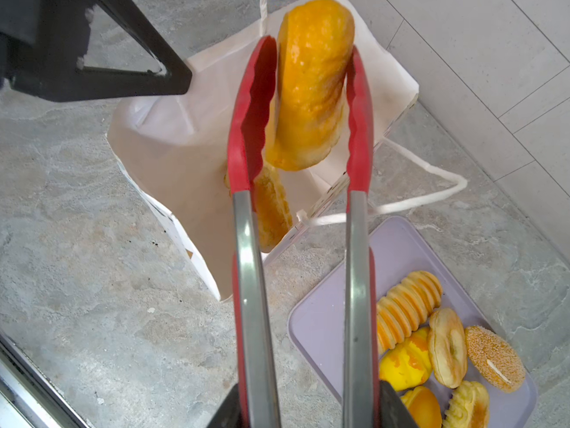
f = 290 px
1. Suppose the orange oval bread at x=314, y=81 gets packed so it sits right over the ridged loaf at x=408, y=307. In the photo, does the orange oval bread at x=314, y=81 move right or left?
Right.
2. In a camera frame with z pointing forward, is the z-offset from the orange oval bread at x=314, y=81 to the ridged loaf at x=408, y=307 positive or negative?
Positive.
3. Suppose a laser rangefinder on the camera measures both. Which reflection returns sooner, the ridged loaf at x=408, y=307 or the orange oval bread at x=314, y=81?
The orange oval bread.
4. If a sheet were pulled sideways across the picture so it covered the orange oval bread at x=314, y=81 before the ridged loaf at x=408, y=307, which side would it come from, left or right?
Left.
